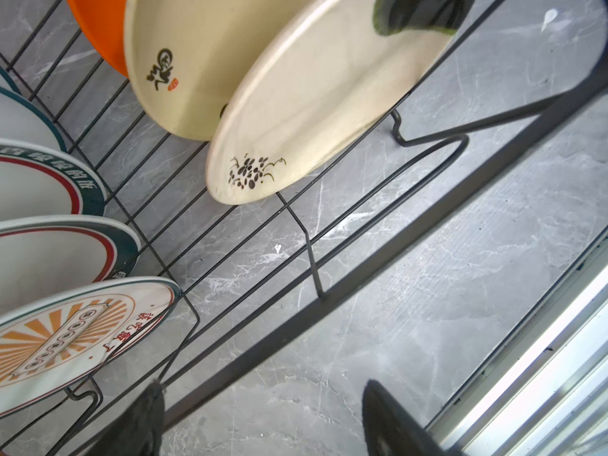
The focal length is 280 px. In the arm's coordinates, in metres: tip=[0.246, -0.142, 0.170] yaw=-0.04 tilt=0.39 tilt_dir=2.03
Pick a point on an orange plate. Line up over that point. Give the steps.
Orange plate: at (95, 21)
Going straight down, the gripper lands at: (294, 277)
Gap right in the picture: about -0.090 m
Gap up in the picture: about 0.144 m
Picture right, in the arm's axes = (cos(yaw), sin(yaw)) = (cos(-0.04), sin(-0.04)) = (0.999, -0.040)
Picture up, in the arm's axes = (-sin(yaw), cos(yaw)) = (0.040, 0.999)
Move = gap right * picture right + gap up * picture up = -0.090 * (0.999, -0.040) + 0.144 * (0.040, 0.999) = (-0.084, 0.147) m
Target = tip + move = (0.246, -0.142) + (-0.084, 0.147) = (0.162, 0.005) m
Distance to move = sqrt((-0.084)^2 + 0.147^2) = 0.169 m
Lined up to begin with (within 0.02 m)? 0.169 >= 0.02, so no
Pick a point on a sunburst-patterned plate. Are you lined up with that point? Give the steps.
Sunburst-patterned plate: at (10, 362)
Going straight down, the gripper lands at: (294, 277)
Gap right in the picture: about -0.172 m
Gap up in the picture: about -0.033 m
Picture right, in the arm's axes = (cos(yaw), sin(yaw)) = (cos(-0.04), sin(-0.04)) = (0.999, -0.040)
Picture up, in the arm's axes = (-sin(yaw), cos(yaw)) = (0.040, 0.999)
Move = gap right * picture right + gap up * picture up = -0.172 * (0.999, -0.040) + (-0.033) * (0.040, 0.999) = (-0.173, -0.026) m
Target = tip + move = (0.246, -0.142) + (-0.173, -0.026) = (0.073, -0.168) m
Distance to move = sqrt((-0.173)^2 + (-0.026)^2) = 0.175 m
Lined up (within 0.02 m)? 0.175 >= 0.02, so no
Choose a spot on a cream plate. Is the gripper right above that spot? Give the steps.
Cream plate: at (354, 52)
Going straight down, the gripper lands at: (294, 277)
Gap right in the picture: about 0.032 m
Gap up in the picture: about 0.123 m
Picture right, in the arm's axes = (cos(yaw), sin(yaw)) = (cos(-0.04), sin(-0.04)) = (0.999, -0.040)
Picture up, in the arm's axes = (-sin(yaw), cos(yaw)) = (0.040, 0.999)
Move = gap right * picture right + gap up * picture up = 0.032 * (0.999, -0.040) + 0.123 * (0.040, 0.999) = (0.037, 0.122) m
Target = tip + move = (0.246, -0.142) + (0.037, 0.122) = (0.283, -0.020) m
Distance to move = sqrt(0.037^2 + 0.122^2) = 0.127 m
Lined up (within 0.02 m)? 0.127 >= 0.02, so no
